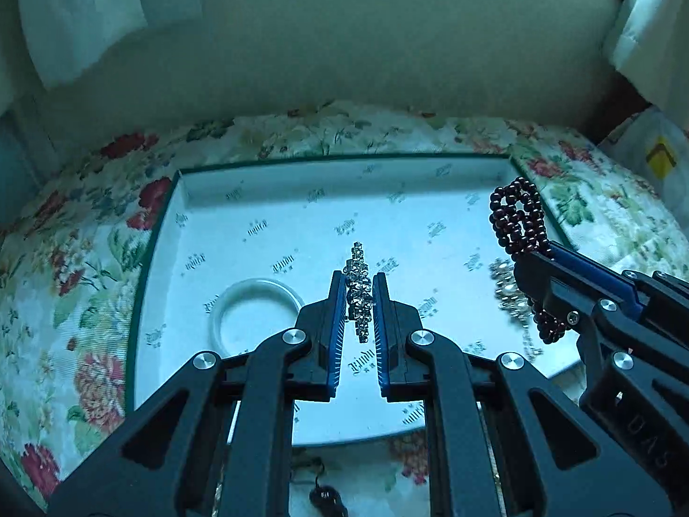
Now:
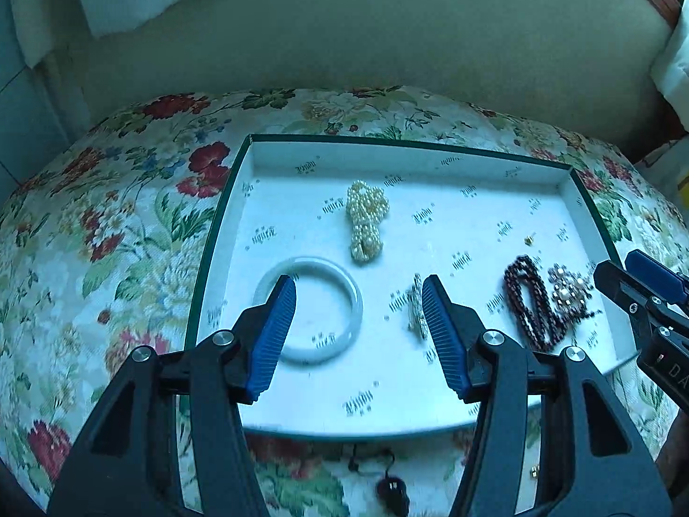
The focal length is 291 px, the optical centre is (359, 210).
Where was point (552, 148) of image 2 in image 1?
[499, 140]
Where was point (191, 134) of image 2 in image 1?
[141, 171]
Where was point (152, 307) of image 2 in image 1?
[108, 332]
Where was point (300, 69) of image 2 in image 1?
[240, 97]
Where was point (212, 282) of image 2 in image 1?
[151, 308]
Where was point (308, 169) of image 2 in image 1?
[235, 194]
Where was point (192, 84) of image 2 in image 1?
[143, 122]
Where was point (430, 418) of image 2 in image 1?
[361, 427]
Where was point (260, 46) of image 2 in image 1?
[200, 79]
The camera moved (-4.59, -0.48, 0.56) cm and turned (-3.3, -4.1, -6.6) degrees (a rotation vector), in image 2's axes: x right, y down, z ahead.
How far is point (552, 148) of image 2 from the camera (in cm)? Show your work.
Match in image 1: (499, 140)
Lens distortion: too large to triangulate
Estimated depth ≈ 36.7 cm
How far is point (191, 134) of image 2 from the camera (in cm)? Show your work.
Match in image 1: (141, 171)
Lens distortion: too large to triangulate
Estimated depth ≈ 30.3 cm
